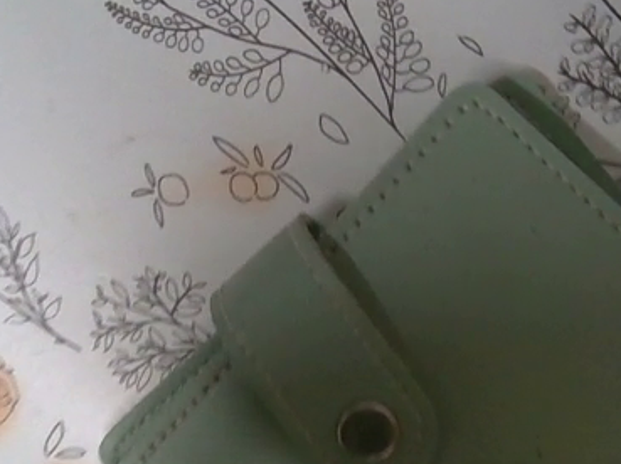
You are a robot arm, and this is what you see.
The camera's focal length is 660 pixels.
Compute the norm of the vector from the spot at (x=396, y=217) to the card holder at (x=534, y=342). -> 1.2 inches
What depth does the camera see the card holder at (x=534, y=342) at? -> 4.1 inches
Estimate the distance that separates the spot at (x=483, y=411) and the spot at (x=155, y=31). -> 3.4 inches
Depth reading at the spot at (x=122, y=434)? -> 4.9 inches
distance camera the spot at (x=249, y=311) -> 4.2 inches
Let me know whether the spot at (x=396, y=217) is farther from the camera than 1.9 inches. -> yes
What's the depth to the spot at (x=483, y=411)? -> 4.2 inches
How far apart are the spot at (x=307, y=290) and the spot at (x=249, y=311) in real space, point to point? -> 0.4 inches
